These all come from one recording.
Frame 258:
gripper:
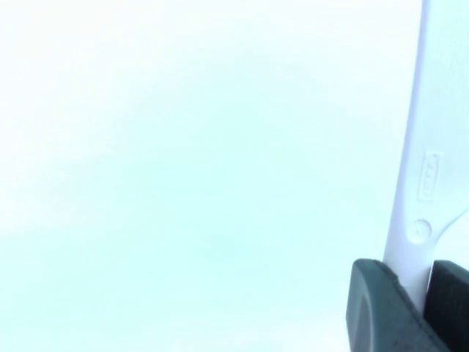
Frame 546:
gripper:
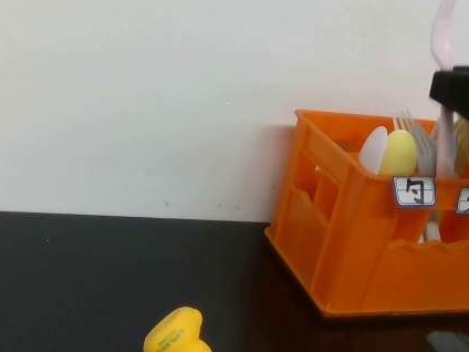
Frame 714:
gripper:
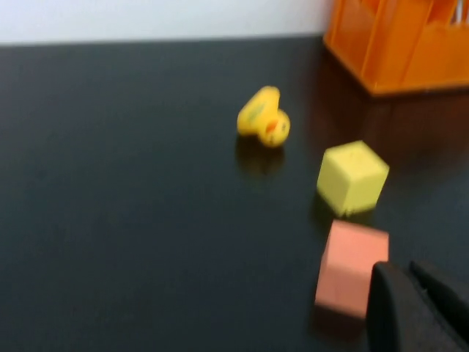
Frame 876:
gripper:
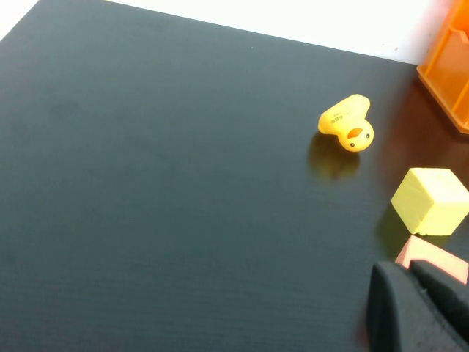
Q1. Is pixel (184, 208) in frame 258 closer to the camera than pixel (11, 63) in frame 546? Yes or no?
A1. yes

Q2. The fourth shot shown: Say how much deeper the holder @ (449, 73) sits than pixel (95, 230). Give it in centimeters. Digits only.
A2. 23.2

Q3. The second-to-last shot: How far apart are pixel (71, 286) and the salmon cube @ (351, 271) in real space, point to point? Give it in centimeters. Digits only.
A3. 17.7

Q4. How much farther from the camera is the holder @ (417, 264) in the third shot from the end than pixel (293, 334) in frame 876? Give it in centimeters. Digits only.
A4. 32.0

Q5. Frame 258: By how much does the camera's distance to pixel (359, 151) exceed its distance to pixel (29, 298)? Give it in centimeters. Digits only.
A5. 7.2

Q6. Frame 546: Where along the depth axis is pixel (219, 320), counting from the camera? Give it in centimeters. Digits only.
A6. 53.1

